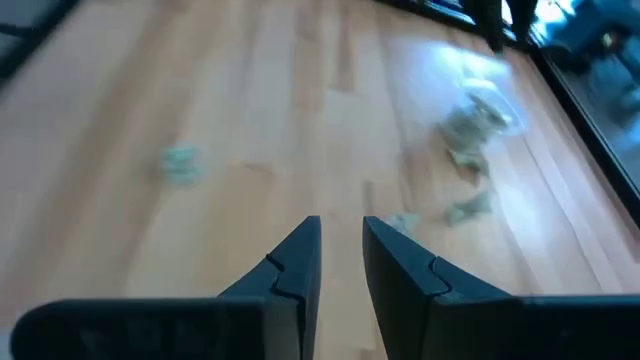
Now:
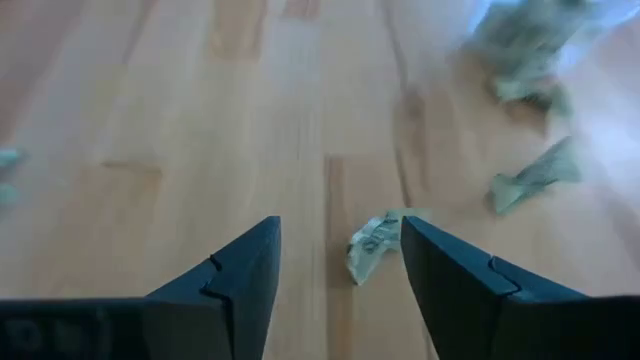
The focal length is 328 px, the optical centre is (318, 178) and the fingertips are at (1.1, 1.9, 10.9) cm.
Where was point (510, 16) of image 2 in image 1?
[464, 118]
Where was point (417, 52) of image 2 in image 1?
[412, 127]
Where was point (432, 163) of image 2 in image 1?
[418, 191]
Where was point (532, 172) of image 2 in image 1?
[468, 205]
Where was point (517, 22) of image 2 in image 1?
[467, 122]
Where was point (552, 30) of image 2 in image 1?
[482, 131]
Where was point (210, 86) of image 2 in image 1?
[296, 126]
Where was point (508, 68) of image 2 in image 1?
[460, 146]
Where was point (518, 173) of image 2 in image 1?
[461, 205]
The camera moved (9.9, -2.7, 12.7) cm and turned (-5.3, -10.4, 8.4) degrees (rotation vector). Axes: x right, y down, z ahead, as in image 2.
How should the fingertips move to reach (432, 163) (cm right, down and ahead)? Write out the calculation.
Match in image 1: (418, 191)
Lens distortion: small
Corrected for the turn = (418, 191) rotated by (5.3, 10.4, -8.4) degrees = (487, 140)
Shift in x = 487 - 432 = 55 px
Pixels from centre = 487 - 318 = 169 px
Depth = (focal length × move right - pixels from centre × move ahead) / shift = (328 × 9.9 - 169 × 12.7) / 55 = (3247.2 - 2146.3) / 55 = 1100.9 / 55 = 20.0 cm
Right of the camera = (x - centre x) × depth / focal length = (432 - 318) × 20.0 / 328 = 7.0 cm
Down from the camera = (y - centre y) × depth / focal length = (163 - 178) × 20.0 / 328 = -0.9 cm
From the fingertips = (right, down, depth) - fingertips = (7.0, -0.9, 20.0) - (1.1, 1.9, 10.9) = (5.9, -2.8, 9.1) cm
Is that point where the fingertips would close? no
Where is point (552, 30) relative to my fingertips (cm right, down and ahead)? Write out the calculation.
Match in image 1: (482, 131)
Lens distortion: small
Corrected for the turn = (482, 131) rotated by (5.3, 10.4, -8.4) degrees = (557, 60)
Shift in y = 60 - 30 = 30 px
Pixels from centre = 60 - 178 = -118 px
Depth = (focal length × move down - pixels from centre × move ahead) / shift = (328 × (-2.7) - (-118) × 12.7) / 30 = (-885.6 - (-1498.6)) / 30 = 613 / 30 = 20.4 cm
Right of the camera ≈ 14.8 cm
Down from the camera ≈ -9.4 cm
From the fingertips = (right, down, depth) - fingertips = (14.8, -9.4, 20.4) - (1.1, 1.9, 10.9) = (13.7, -11.3, 9.5) cm
Is that point where the fingertips would close? no
